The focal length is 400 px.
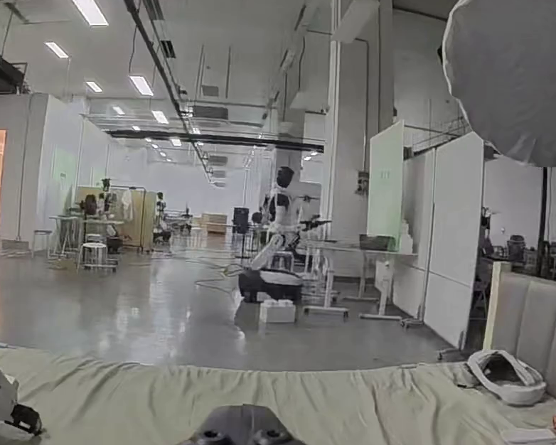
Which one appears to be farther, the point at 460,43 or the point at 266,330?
the point at 266,330

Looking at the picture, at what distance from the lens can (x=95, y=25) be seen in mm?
4534

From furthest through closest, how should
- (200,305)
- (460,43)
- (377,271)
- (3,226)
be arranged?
(3,226) → (377,271) → (200,305) → (460,43)

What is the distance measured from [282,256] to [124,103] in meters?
4.978

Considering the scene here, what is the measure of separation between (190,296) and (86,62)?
5457 millimetres

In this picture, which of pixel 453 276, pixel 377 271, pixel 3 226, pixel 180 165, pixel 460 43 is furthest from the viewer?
pixel 180 165

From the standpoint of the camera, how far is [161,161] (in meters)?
7.523

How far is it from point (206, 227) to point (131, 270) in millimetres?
1826

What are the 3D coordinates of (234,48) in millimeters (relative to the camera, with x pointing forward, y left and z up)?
(8091, 864, 3715)

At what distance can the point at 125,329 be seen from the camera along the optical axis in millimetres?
3151

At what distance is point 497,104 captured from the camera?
1.322 m

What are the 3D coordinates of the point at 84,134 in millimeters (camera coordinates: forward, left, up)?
(7202, 3748, 1760)

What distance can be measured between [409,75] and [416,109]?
2.076 ft

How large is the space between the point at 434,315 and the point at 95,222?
203.44 inches

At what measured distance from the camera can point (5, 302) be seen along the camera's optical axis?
334.6 centimetres

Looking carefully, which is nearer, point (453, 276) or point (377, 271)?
point (453, 276)

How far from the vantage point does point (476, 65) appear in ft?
4.174

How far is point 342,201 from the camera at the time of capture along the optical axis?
629.7cm

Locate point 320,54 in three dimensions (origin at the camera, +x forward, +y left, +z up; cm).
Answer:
(724.0, -83.7, 318.1)

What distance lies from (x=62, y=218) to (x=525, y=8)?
6.813 m

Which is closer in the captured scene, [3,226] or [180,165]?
[3,226]

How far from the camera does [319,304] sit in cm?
453.9

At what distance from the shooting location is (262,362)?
2678 mm
